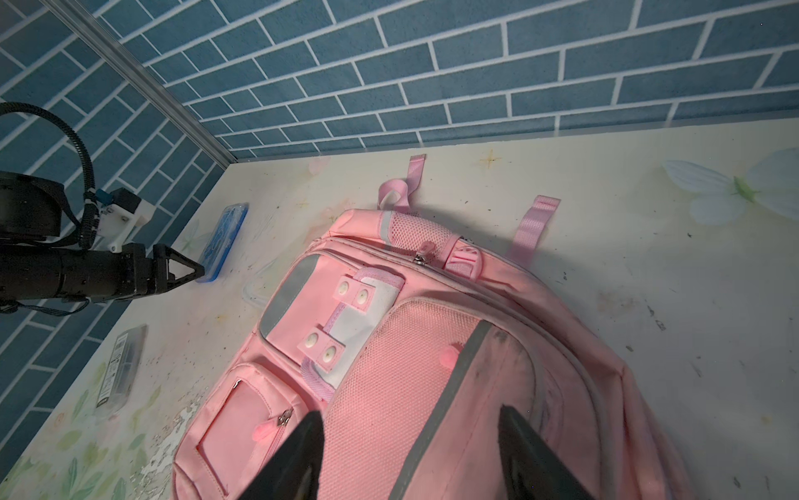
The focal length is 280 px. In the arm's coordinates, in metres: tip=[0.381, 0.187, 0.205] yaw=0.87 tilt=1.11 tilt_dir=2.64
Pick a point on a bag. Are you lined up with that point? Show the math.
Bag: pixel (409, 332)
Going straight down, the gripper lands at: (460, 442)
Gap right in the image ≈ -0.032 m
Gap up in the image ≈ 0.069 m
Image right, in the arm's axes = (cos(yaw), sin(yaw)) = (cos(0.87), sin(0.87)) = (0.645, 0.764)
Image up, in the arm's axes = (-sin(yaw), cos(yaw)) = (-0.764, 0.645)
Move = gap right * image right + gap up * image up = -0.032 * (0.645, 0.764) + 0.069 * (-0.764, 0.645) = (-0.073, 0.020) m
New position = tip + move = (0.381, 0.187) + (-0.073, 0.020) = (0.308, 0.207) m
Length of the move = sqrt((-0.073)^2 + 0.020^2) = 0.076 m
Lined up (within 0.02 m)? 0.076 >= 0.02, so no
